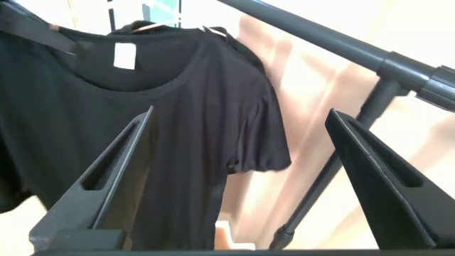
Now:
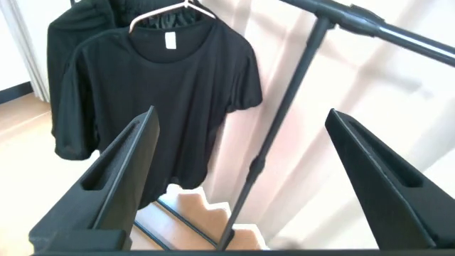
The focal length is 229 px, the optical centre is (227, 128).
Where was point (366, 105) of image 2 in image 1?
[443, 175]
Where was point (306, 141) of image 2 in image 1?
[351, 201]
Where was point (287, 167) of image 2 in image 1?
[325, 224]
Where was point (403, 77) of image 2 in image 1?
out of view
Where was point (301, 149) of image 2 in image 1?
[345, 208]
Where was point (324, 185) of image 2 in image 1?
out of view
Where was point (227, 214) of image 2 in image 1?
out of view
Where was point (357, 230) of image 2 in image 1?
out of view
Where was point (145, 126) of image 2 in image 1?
on the gripper
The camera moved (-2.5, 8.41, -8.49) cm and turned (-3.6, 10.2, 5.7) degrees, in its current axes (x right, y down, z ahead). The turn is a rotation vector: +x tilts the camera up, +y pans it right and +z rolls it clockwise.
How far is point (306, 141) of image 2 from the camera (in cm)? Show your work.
Match in image 1: (351, 201)
Lens distortion: small
Corrected for the turn = (351, 201) rotated by (3.6, -10.2, -5.7) degrees = (306, 171)
Disparity in y = 171 - 141 = 30 px
Pixels from centre = 171 - 128 = 43 px
Depth = (focal length × move down - pixels from centre × move ahead) / disparity = (229 × 8.41 - 43 × (-8.49)) / 30 = (1925.89 - (-365.07)) / 30 = 2290.96 / 30 = 76.4 cm
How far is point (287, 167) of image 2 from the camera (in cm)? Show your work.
Match in image 1: (325, 224)
Lens distortion: small
Corrected for the turn = (325, 224) rotated by (3.6, -10.2, -5.7) degrees = (286, 195)
Disparity in y = 195 - 167 = 28 px
Pixels from centre = 195 - 128 = 67 px
Depth = (focal length × move down - pixels from centre × move ahead) / disparity = (229 × 8.41 - 67 × (-8.49)) / 28 = (1925.89 - (-568.83)) / 28 = 2494.72 / 28 = 89.1 cm
